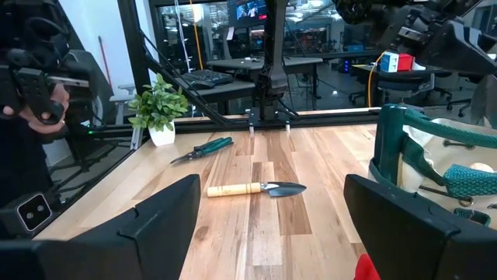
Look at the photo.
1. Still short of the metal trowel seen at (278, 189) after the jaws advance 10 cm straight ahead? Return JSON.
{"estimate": true}
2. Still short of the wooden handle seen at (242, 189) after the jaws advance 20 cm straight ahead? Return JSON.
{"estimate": true}
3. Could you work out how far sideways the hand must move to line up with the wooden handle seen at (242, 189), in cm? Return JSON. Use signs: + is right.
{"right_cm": -3.0}
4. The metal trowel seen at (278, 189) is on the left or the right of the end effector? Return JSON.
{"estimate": "right"}
